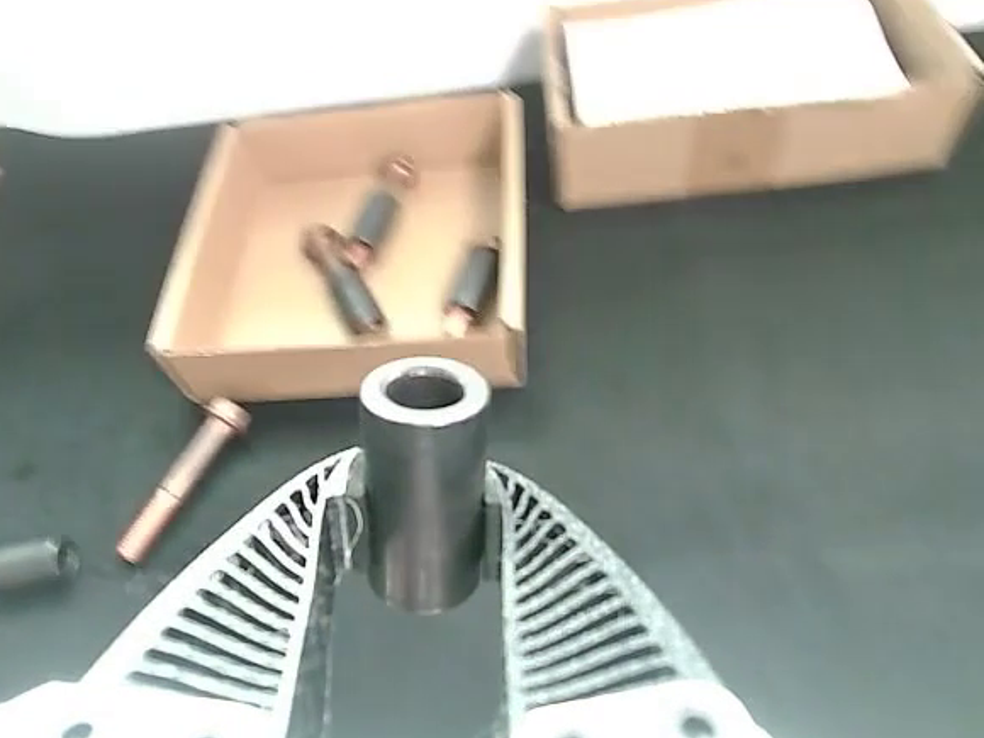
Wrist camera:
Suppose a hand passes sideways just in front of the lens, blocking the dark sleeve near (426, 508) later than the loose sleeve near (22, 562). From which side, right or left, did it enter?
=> Left.
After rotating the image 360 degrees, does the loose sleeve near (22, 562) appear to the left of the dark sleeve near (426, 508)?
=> Yes.
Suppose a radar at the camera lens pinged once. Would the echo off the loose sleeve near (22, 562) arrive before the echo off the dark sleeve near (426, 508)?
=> No.
